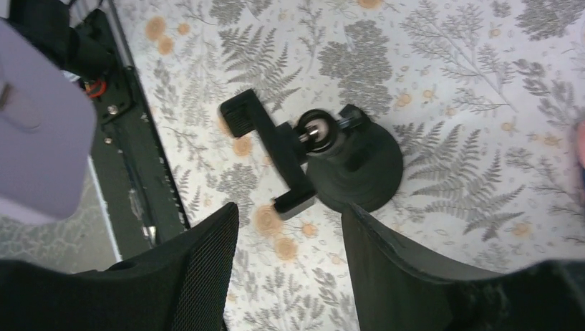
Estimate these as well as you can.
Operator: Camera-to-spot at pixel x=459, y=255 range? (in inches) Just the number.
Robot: 12.9
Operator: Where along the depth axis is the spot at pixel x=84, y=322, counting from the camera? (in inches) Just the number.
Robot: 1.8
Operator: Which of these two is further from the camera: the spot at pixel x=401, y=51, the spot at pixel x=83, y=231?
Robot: spot at pixel x=83, y=231
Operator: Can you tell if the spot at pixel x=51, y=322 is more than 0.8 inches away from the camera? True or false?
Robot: True
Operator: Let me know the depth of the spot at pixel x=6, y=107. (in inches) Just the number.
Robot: 4.6
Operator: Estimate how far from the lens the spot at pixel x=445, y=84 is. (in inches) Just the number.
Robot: 13.9
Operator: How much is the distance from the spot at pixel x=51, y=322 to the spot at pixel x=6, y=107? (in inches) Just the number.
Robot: 4.7
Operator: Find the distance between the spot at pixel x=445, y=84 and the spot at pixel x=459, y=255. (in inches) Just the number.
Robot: 7.5
